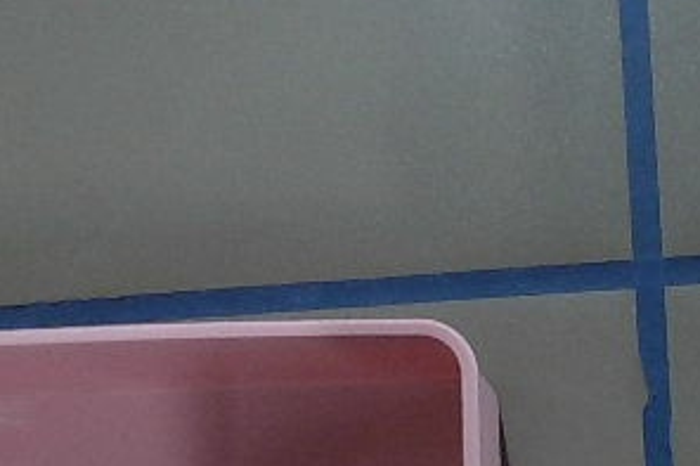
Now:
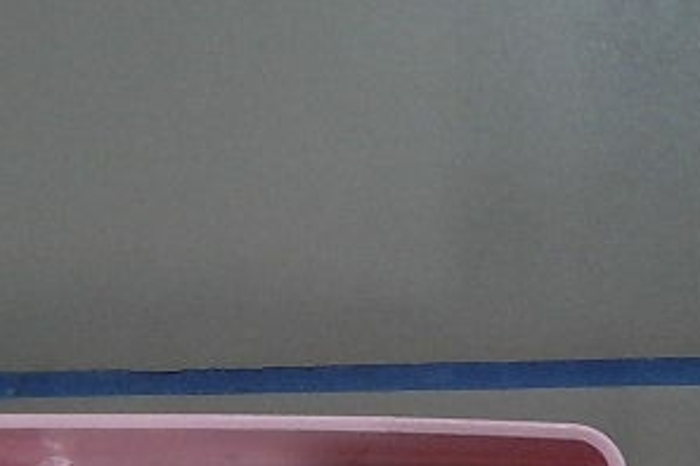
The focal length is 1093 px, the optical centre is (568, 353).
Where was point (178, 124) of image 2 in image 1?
[17, 43]
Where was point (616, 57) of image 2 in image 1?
out of view
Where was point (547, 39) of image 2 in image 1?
out of view
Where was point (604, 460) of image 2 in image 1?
[453, 354]
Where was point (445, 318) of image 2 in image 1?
[309, 235]
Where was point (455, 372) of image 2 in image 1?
[321, 291]
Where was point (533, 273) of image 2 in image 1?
[398, 185]
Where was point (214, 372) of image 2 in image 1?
[68, 303]
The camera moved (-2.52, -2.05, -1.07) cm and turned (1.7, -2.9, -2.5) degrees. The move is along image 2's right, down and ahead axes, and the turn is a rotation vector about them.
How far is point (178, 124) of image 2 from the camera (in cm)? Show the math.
In image 1: (17, 43)
Lens distortion: small
Corrected for the turn = (17, 43) rotated by (-1.7, 2.9, 2.5) degrees = (102, 63)
Parallax in x = 102 - 178 = -76 px
Pixels from centre = 102 - 568 = -466 px
Depth = (focal length * move right - pixels from centre * move ahead) / parallax = (1093 * (-2.52) - (-466) * (-1.07)) / (-76) = (-2754.36 - 498.62) / (-76) = -3252.98 / (-76) = 42.8 cm
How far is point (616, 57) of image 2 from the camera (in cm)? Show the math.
In image 1: out of view, so can't triangulate
Depth ≈ 40.8 cm
